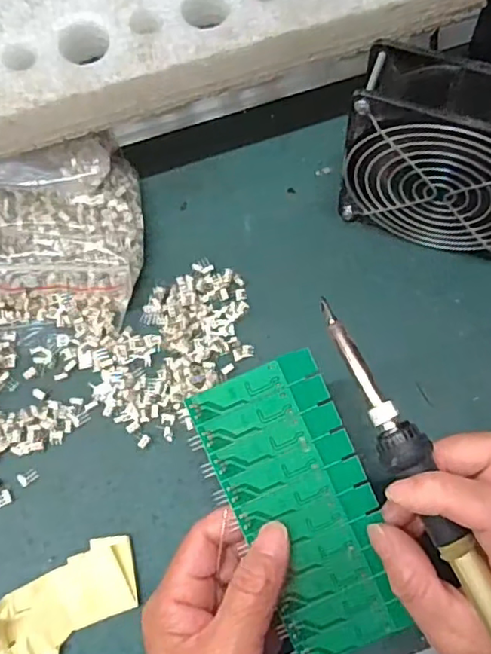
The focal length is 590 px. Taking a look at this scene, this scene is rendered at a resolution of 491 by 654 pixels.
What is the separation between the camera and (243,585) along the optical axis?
10.02 inches

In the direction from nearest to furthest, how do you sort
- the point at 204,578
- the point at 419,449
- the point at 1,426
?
the point at 419,449
the point at 204,578
the point at 1,426

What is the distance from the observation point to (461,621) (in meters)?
0.246

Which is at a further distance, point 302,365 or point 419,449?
point 302,365

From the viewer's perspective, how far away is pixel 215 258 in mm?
398

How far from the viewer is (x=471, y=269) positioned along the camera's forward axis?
0.376m

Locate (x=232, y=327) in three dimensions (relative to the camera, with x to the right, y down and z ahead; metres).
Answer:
(-0.007, 0.000, 0.377)

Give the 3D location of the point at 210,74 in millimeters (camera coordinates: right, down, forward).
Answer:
(-18, -143, 337)

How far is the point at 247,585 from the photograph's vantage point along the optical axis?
25.4 cm

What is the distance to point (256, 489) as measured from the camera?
277mm

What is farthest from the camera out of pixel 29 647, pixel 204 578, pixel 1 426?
pixel 1 426

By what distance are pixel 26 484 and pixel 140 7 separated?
280 mm

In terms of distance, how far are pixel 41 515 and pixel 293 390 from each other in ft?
0.586

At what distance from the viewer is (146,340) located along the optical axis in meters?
0.376

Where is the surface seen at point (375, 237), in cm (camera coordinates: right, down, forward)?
(8.9, -6.0, 39.3)

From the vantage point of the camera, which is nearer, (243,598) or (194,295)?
(243,598)

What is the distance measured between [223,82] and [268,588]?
0.275 meters

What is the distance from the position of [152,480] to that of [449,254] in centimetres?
23.4

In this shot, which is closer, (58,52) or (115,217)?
(58,52)

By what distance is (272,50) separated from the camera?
0.334 m

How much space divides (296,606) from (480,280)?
227mm

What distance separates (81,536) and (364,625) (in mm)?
167

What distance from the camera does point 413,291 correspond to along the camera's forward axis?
0.379 metres
